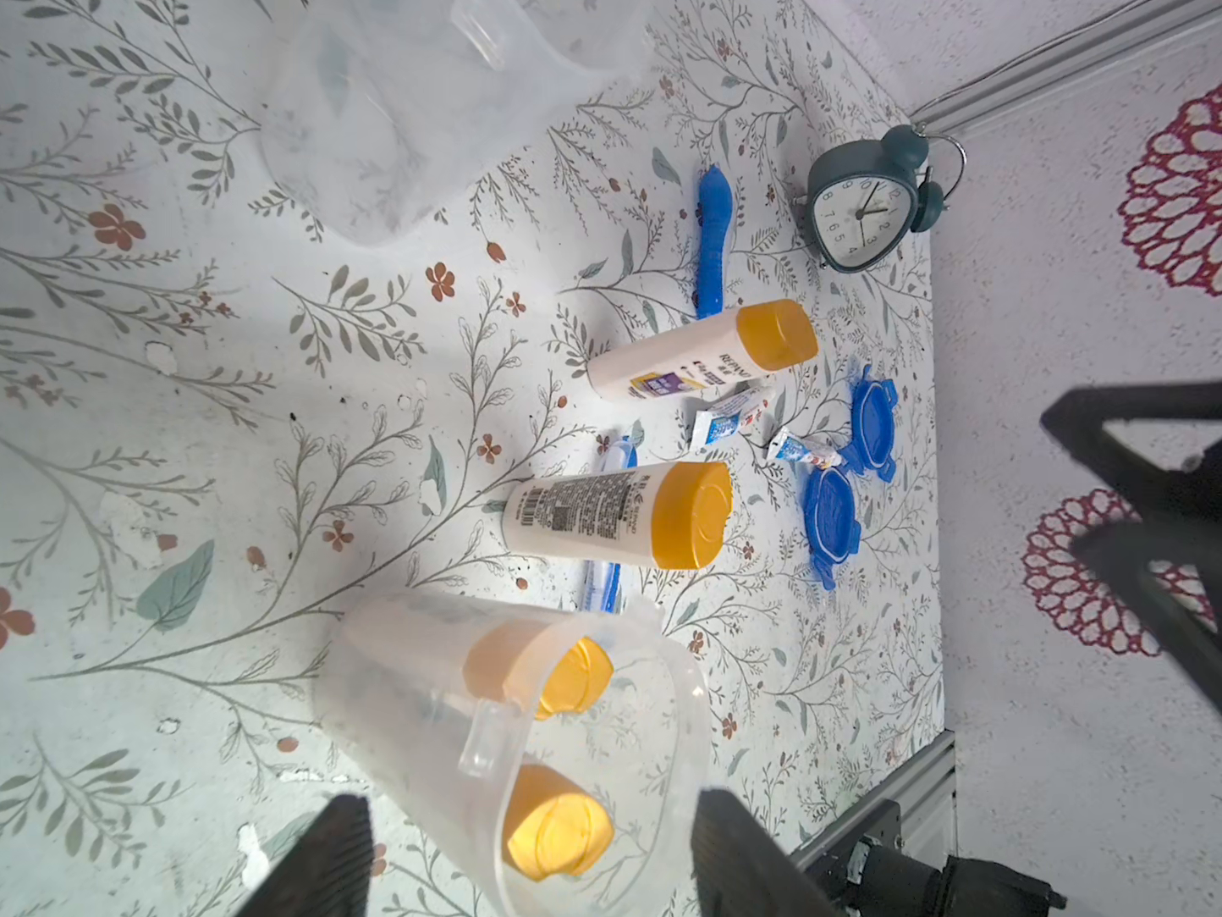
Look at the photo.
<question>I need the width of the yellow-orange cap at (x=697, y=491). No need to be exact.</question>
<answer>Around 3 centimeters, I'd say.</answer>
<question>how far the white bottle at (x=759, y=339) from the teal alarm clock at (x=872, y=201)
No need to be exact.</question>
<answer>They're about 32 centimeters apart.</answer>
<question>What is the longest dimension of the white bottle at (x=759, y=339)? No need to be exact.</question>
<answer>12 centimeters.</answer>
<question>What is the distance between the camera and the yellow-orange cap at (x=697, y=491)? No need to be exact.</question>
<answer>Around 21 centimeters.</answer>
